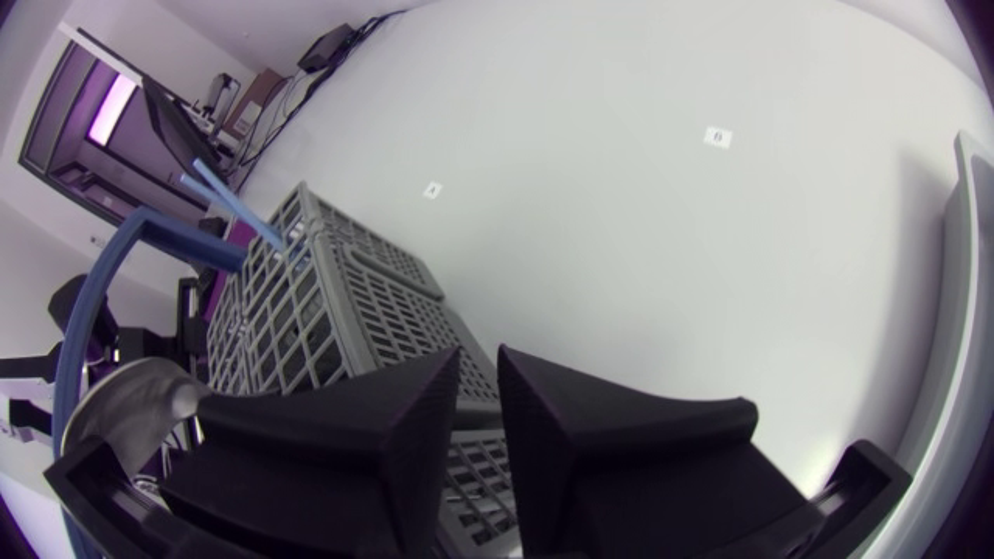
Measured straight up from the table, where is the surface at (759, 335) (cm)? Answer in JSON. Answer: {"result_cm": 0.0}
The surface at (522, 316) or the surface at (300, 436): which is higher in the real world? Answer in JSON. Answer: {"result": "surface at (300, 436)"}
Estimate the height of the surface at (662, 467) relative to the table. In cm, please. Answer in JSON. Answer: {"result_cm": 13.8}
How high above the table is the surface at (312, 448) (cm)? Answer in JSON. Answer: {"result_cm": 16.6}
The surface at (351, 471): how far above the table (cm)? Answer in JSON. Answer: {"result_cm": 16.1}
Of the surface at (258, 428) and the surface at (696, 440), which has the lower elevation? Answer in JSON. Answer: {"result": "surface at (696, 440)"}
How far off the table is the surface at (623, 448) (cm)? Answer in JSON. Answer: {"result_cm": 14.4}
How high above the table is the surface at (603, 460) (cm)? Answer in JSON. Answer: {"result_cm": 14.4}
